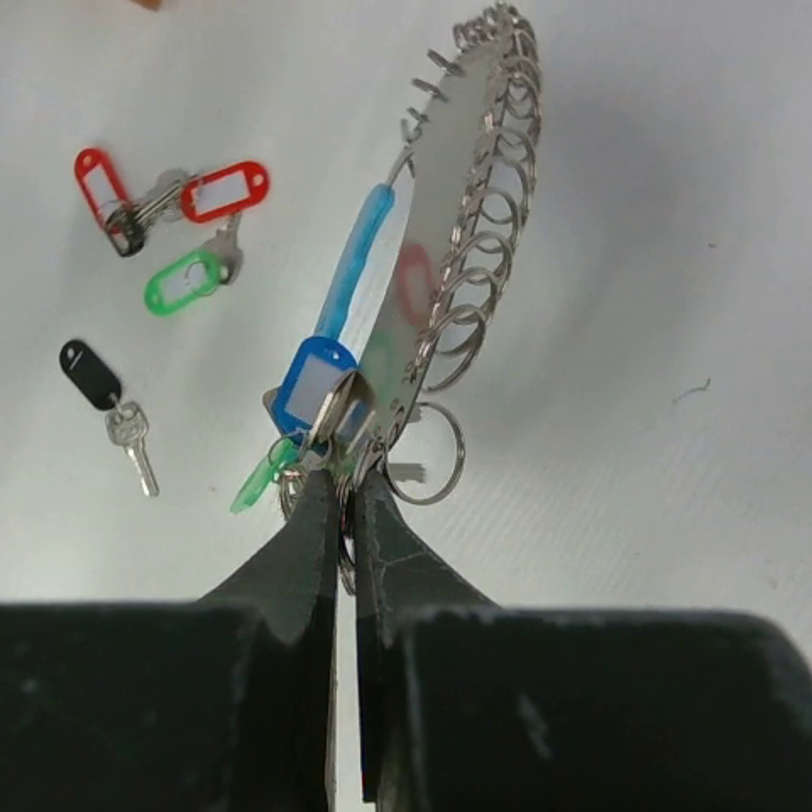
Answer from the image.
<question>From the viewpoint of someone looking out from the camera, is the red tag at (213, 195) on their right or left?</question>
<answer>left</answer>
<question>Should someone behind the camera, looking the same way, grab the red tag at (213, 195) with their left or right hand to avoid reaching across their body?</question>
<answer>left</answer>
